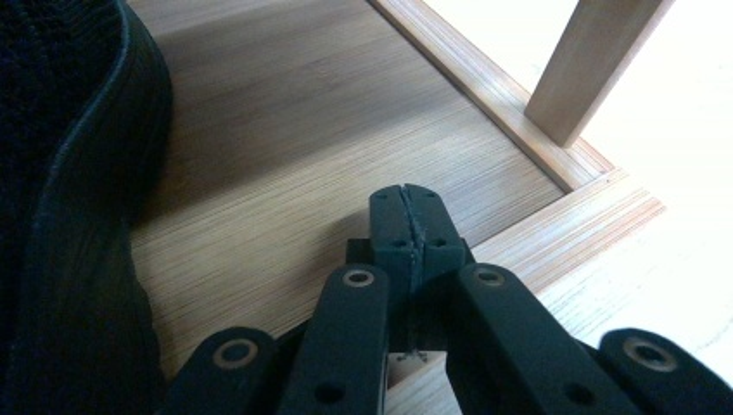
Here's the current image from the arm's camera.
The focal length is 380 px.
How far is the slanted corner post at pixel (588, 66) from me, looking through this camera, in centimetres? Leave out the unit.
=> 10.8
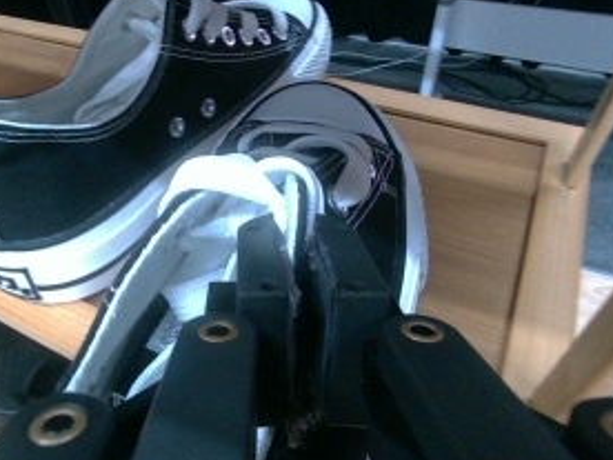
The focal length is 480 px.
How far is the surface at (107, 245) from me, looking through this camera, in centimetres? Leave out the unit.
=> 17.4
